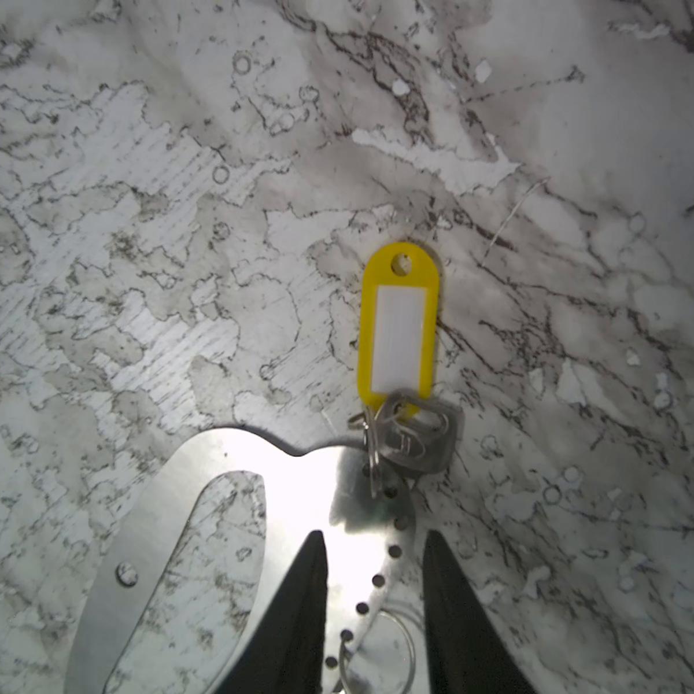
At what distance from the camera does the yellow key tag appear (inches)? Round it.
4

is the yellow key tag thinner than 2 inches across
yes

